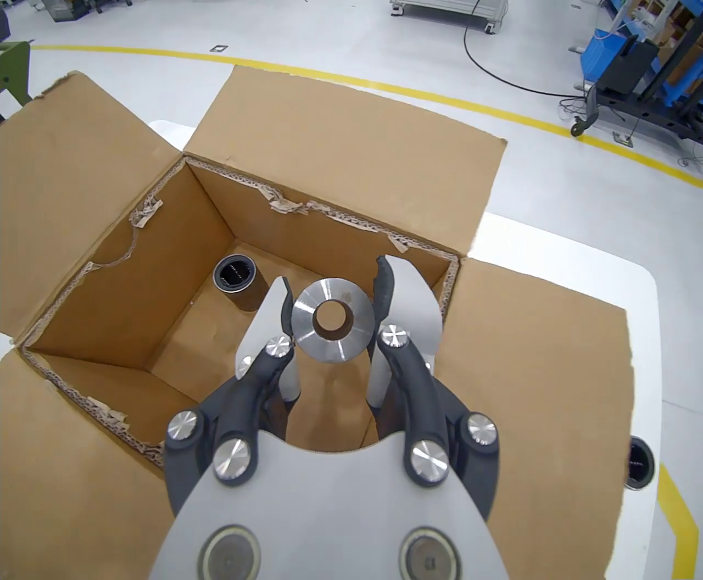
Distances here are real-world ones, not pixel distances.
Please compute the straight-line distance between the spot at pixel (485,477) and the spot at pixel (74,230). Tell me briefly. approx 324 mm
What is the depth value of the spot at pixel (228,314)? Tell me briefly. Maybe 355 mm.
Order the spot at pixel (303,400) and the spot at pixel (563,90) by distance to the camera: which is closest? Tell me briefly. It looks like the spot at pixel (303,400) is nearer.
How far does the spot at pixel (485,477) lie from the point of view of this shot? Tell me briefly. 62 mm from the camera.
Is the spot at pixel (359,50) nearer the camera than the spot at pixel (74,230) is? no
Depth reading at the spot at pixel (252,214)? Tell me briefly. Roughly 310 mm from the viewpoint.
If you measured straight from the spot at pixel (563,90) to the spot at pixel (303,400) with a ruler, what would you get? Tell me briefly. Roughly 2570 mm in a straight line.
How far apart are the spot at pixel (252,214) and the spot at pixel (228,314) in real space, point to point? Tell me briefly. 142 mm
